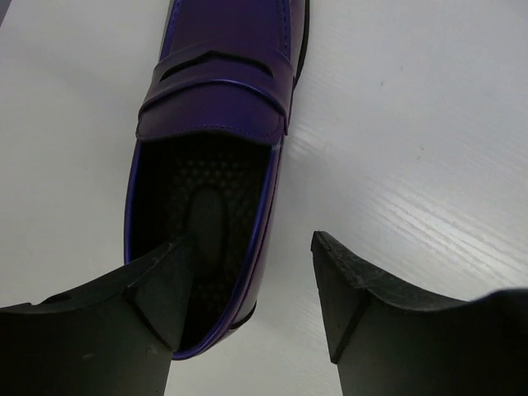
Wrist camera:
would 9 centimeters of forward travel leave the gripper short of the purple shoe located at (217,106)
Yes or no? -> No
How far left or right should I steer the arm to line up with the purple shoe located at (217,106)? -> 1.8 centimeters to the left
